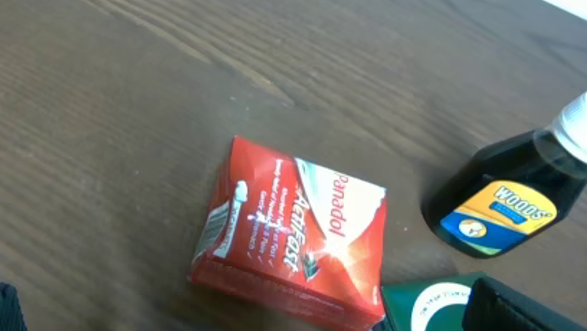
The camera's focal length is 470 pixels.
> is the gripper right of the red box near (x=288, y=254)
nope
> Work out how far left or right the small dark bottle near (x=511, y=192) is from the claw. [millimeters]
141 right
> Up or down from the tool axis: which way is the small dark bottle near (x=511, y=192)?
down
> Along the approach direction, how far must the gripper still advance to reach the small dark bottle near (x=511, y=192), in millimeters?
128
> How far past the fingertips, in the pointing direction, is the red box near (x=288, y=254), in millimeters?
92
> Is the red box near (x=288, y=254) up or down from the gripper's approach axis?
down
